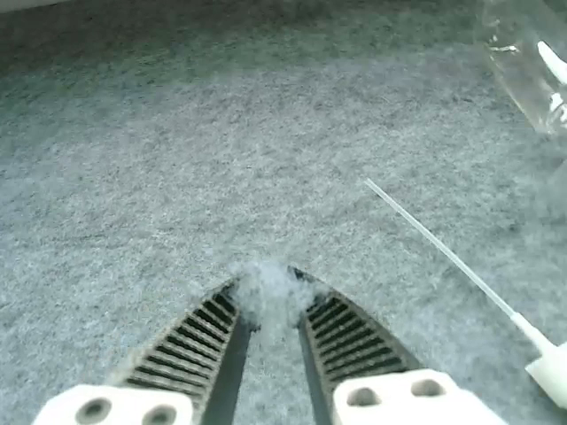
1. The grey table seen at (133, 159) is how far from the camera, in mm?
270 millimeters
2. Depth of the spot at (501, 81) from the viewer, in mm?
252 millimeters
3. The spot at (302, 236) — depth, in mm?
214 millimeters
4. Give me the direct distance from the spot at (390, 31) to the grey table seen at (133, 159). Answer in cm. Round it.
21 centimeters
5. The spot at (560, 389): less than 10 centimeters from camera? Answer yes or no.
No
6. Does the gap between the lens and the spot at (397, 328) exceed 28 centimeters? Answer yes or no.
No
